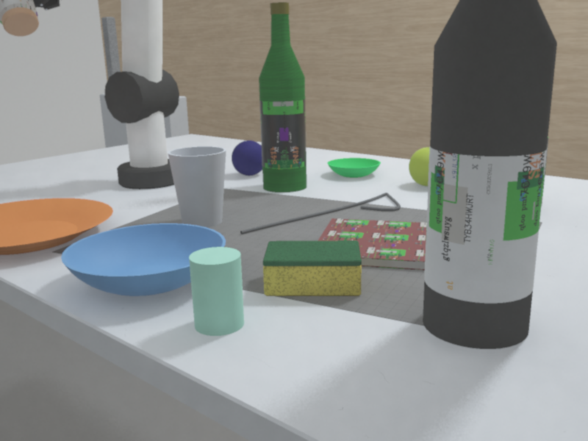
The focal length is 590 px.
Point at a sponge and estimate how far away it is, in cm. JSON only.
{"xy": [312, 268], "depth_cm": 56.6}
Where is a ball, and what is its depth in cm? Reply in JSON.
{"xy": [248, 158], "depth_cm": 108.2}
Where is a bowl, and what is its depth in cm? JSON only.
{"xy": [139, 257], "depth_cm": 66.7}
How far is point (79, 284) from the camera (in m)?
0.620
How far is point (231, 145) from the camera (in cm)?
147.7
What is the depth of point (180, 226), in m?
0.685
